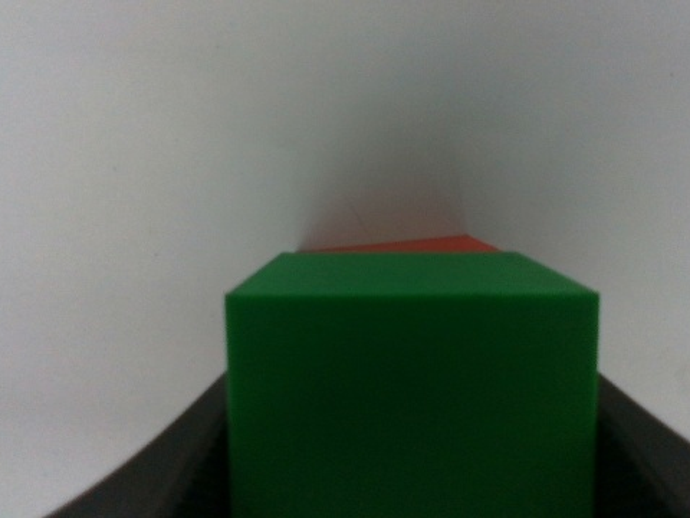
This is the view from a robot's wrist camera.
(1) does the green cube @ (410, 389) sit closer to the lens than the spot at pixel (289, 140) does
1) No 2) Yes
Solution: 2
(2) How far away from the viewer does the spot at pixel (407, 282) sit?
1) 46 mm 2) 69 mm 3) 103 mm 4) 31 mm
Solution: 3
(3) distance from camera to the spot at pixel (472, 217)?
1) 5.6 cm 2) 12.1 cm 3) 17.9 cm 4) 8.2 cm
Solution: 3
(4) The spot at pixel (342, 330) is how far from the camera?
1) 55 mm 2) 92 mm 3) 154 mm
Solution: 2
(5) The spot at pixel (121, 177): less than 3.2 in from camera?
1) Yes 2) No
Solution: 2
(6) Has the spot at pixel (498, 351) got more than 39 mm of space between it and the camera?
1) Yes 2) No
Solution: 1
